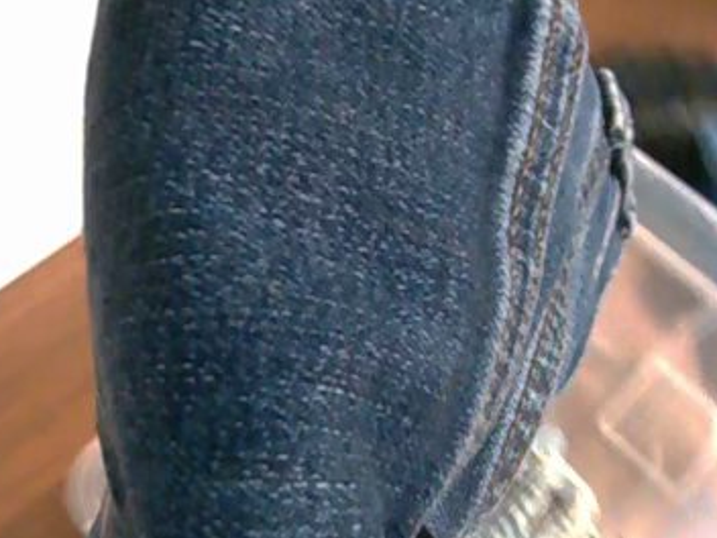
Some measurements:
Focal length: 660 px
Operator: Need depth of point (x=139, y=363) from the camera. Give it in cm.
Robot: From the lens, point (x=139, y=363) is about 6.8 cm away.
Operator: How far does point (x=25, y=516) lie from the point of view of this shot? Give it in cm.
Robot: From the lens, point (x=25, y=516) is about 41.5 cm away.
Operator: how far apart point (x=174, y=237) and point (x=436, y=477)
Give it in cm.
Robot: The actual distance between point (x=174, y=237) and point (x=436, y=477) is close to 4.3 cm.
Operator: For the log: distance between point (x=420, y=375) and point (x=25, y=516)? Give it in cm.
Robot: From point (x=420, y=375) to point (x=25, y=516) it is 43.3 cm.
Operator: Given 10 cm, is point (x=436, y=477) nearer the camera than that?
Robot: Yes
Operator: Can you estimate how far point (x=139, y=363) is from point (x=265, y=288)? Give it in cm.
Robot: The segment joining point (x=265, y=288) and point (x=139, y=363) has a length of 1.6 cm.
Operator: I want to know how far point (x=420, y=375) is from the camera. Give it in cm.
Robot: Relative to the camera, point (x=420, y=375) sits at a depth of 8.2 cm.
